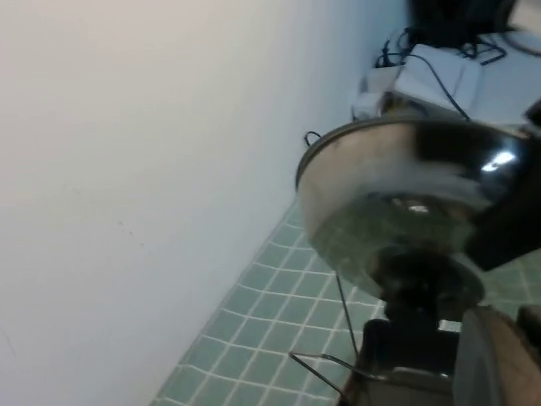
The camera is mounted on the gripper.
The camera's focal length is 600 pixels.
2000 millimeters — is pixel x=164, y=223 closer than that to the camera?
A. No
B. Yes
B
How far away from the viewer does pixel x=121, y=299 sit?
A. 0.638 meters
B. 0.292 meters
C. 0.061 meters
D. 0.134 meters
A
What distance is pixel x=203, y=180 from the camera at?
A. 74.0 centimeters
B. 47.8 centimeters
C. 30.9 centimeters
A
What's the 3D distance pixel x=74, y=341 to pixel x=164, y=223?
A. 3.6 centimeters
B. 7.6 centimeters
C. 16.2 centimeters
C
